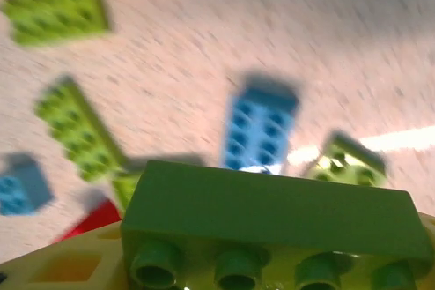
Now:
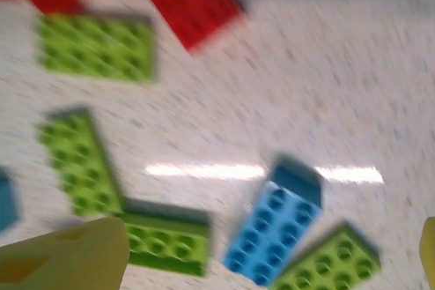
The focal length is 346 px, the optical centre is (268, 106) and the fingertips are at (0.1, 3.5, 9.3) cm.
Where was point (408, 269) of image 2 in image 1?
[424, 175]
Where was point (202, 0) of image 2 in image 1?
out of view
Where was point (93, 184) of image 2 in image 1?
[90, 147]
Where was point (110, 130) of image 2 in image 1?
[93, 92]
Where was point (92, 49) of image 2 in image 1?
[49, 14]
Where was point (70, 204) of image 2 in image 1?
[78, 170]
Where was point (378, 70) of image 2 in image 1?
out of view
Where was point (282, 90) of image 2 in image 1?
[226, 2]
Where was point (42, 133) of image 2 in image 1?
[39, 108]
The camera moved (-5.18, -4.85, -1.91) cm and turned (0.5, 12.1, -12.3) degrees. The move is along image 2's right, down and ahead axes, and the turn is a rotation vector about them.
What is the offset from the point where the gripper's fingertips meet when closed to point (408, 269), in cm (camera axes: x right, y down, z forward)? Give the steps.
Match in image 1: (424, 175)
Lens distortion: small
Without the rotation = (424, 175) rotated by (-0.5, -12.1, 12.3) degrees = (326, 196)
Disparity in x = 326 − 408 = -82 px
Pixels from centre = 326 − 268 = 58 px
Depth = (focal length × move right − pixels from centre × move ahead) ÷ disparity = (346 × (-5.18) − 58 × (-1.91)) ÷ (-82) = (-1792.28 − (-110.78)) ÷ (-82) = -1681.5 ÷ (-82) = 20.5 cm
Right of the camera = (x − centre x) × depth ÷ focal length = (408 − 268) × 20.5 ÷ 346 = 8.3 cm
Down from the camera = (y − centre y) × depth ÷ focal length = (269 − 106) × 20.5 ÷ 346 = 9.7 cm
From the fingertips = (right, down, depth) − fingertips = (8.3, 9.7, 20.5) − (0.1, 3.5, 9.3) = (8.2, 6.2, 11.2) cm
Between the fingers? no
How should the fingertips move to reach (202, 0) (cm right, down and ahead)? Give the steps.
Match in image 1: out of view, so can't triangulate
Estimated depth ≈ 15.6 cm
Right of the camera = (x − centre x) × depth ÷ focal length = (202 − 268) × 15.6 ÷ 346 = -3.0 cm
Down from the camera = (y − centre y) × depth ÷ focal length = (0 − 106) × 15.6 ÷ 346 = -4.8 cm
From the fingertips = (right, down, depth) − fingertips = (-3.0, -4.8, 15.6) − (0.1, 3.5, 9.3) = (-3.1, -8.3, 6.3) cm
Between the fingers? no
